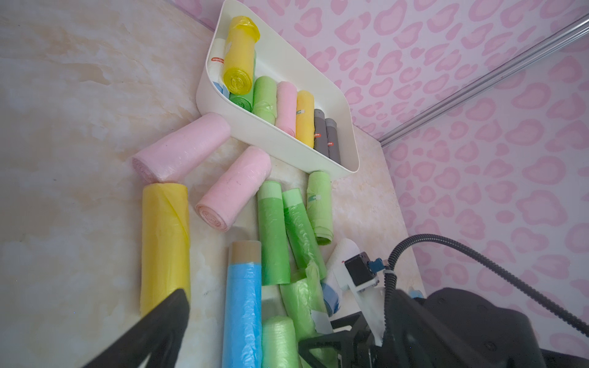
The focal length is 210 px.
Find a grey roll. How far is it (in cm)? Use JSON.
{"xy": [332, 127], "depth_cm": 52.7}
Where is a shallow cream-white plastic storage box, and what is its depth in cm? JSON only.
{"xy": [281, 63], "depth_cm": 49.2}
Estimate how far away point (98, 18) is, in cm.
29.2
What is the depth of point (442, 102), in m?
0.717
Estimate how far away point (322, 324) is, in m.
0.276
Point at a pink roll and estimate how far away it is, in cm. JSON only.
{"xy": [162, 162], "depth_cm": 23.3}
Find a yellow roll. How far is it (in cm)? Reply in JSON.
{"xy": [166, 230], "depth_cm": 21.2}
